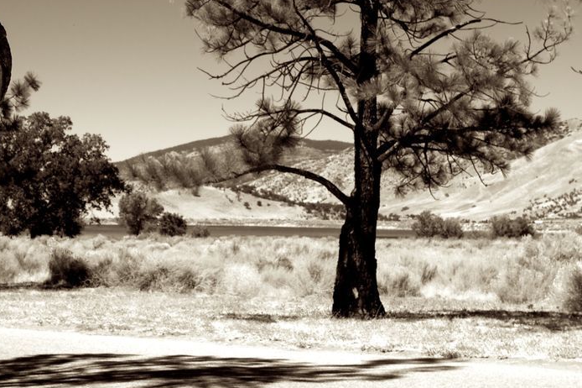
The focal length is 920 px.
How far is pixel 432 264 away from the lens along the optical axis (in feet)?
67.4

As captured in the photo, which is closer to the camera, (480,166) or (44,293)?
(480,166)

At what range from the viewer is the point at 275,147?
529 inches

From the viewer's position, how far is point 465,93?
12048mm

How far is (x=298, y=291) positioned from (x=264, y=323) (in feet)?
20.8

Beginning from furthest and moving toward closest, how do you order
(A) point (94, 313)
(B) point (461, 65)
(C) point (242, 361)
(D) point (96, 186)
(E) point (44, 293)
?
(D) point (96, 186), (E) point (44, 293), (A) point (94, 313), (B) point (461, 65), (C) point (242, 361)

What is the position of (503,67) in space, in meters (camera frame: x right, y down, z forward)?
(2.67, -1.60, 11.79)

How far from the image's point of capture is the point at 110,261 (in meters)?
20.9

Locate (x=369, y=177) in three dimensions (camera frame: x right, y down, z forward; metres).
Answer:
(1.16, -0.25, 13.78)

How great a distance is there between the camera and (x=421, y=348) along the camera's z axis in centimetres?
1022

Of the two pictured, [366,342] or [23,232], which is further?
[23,232]

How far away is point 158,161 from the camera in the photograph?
45.2 ft

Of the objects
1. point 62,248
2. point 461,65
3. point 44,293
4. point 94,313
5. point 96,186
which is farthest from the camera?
point 96,186

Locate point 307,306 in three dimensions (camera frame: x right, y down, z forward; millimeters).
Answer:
(278, 1961, 16273)

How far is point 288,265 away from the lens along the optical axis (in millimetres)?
21034

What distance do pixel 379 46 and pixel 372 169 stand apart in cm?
215

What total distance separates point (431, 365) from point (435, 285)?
10.7 m

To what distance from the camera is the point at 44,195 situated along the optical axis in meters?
37.9

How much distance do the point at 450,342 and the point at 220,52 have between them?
5.32m

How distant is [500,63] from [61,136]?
1150 inches

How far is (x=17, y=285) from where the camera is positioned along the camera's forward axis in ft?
67.1

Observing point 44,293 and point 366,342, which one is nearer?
point 366,342

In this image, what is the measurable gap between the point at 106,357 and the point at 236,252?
541 inches
